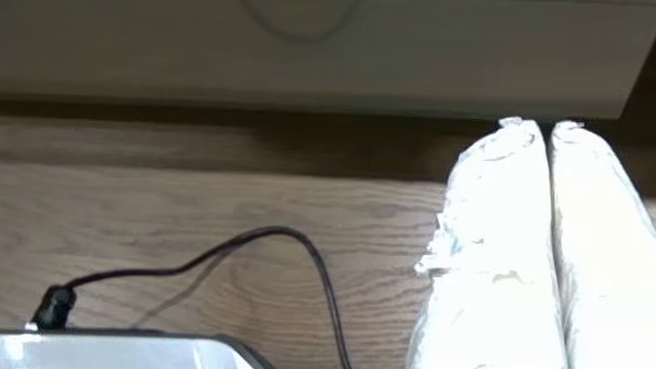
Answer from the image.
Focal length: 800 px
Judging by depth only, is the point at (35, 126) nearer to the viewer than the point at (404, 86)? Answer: no
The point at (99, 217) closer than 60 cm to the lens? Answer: no
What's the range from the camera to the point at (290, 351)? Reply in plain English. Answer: Roughly 90.5 cm from the viewpoint.
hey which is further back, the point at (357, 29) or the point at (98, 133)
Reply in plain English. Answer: The point at (98, 133) is farther.
